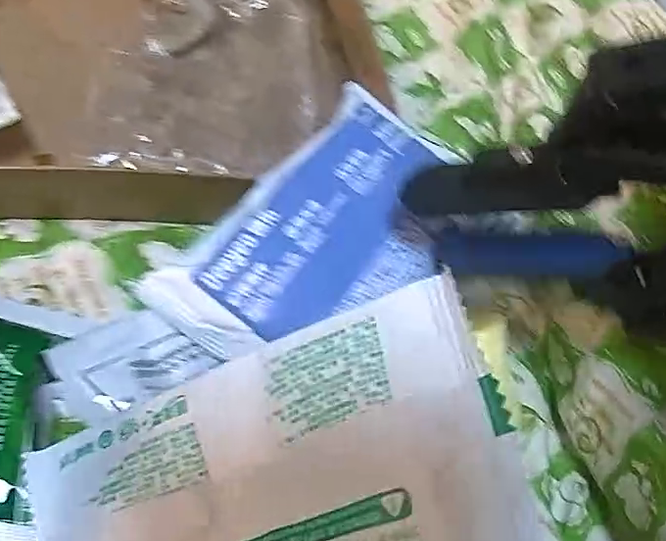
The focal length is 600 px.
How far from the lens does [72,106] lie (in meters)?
0.244

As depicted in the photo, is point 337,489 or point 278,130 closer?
point 337,489

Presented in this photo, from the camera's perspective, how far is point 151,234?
0.223 meters

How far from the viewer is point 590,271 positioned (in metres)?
0.181

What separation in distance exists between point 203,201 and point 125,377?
3.31 inches

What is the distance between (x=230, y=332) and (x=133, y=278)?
6.0 cm

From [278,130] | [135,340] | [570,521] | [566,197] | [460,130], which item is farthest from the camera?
[460,130]

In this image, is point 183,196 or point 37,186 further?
point 183,196

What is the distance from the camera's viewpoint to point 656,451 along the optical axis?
0.599 feet

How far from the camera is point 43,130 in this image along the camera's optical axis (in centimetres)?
23.2

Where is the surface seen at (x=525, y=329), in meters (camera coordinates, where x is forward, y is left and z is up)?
(0.256, -0.084, -0.024)

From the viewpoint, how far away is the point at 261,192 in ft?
0.617

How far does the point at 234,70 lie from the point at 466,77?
0.120 metres

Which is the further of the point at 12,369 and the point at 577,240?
the point at 577,240

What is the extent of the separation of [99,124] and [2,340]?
11.2 cm

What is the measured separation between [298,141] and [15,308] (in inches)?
5.10

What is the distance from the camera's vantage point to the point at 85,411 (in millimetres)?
161

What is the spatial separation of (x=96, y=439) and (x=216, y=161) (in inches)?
5.14

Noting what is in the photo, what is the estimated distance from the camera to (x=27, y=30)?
26.3 cm

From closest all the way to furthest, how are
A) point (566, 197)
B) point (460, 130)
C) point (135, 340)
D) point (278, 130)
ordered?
point (566, 197) → point (135, 340) → point (278, 130) → point (460, 130)

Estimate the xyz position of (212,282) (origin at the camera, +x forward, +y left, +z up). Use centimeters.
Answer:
(16.7, 3.4, -0.3)

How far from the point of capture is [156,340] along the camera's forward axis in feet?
0.559

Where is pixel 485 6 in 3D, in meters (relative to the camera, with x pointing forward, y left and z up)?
(0.316, -0.082, 0.155)
